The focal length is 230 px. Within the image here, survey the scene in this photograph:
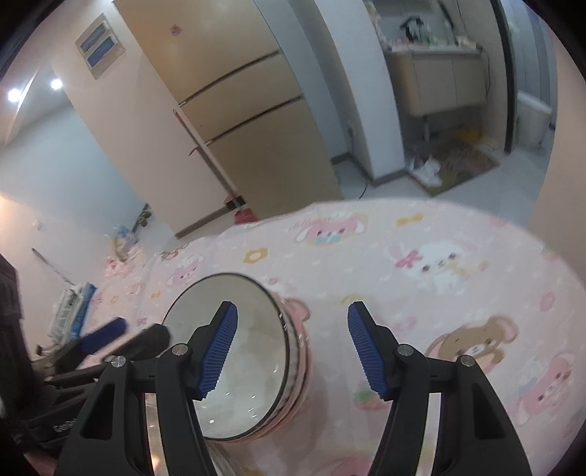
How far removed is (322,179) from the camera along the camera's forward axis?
1.18 m

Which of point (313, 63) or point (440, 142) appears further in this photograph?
point (440, 142)

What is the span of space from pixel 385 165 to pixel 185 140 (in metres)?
1.32

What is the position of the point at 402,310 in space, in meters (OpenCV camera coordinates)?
(0.098, 0.056, 0.178)

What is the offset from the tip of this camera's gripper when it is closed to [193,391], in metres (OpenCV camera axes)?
(-0.035, 0.013, -0.069)

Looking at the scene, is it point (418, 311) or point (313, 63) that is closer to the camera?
point (418, 311)

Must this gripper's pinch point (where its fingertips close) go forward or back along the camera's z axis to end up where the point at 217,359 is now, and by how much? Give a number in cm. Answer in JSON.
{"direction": "back", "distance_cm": 4.6}

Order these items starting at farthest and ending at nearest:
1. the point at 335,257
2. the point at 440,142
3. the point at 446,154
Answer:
1. the point at 440,142
2. the point at 446,154
3. the point at 335,257

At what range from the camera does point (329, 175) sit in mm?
1170

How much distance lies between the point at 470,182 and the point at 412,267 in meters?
1.37

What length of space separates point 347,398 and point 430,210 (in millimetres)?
221

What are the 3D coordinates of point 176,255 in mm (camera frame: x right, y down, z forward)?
(-217, 16, 381)

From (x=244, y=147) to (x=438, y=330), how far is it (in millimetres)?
1046

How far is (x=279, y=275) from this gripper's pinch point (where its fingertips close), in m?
0.13

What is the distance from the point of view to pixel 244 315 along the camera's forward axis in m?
0.14

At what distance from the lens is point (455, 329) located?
0.14 metres

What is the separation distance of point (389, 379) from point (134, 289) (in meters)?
0.48

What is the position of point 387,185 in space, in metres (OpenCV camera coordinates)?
(0.602, -0.390, 1.308)

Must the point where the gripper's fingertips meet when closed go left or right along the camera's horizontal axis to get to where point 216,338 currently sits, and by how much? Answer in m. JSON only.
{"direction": "left", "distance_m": 0.033}

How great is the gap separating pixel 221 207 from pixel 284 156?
887 millimetres

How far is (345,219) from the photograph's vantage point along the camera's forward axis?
274 mm

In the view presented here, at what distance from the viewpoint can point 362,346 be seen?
90 mm

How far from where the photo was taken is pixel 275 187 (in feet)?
3.85

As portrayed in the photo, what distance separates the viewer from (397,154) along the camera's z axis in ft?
3.90

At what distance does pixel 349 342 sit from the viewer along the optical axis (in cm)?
18.0

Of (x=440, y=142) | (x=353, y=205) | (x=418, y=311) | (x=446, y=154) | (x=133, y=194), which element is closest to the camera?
(x=418, y=311)
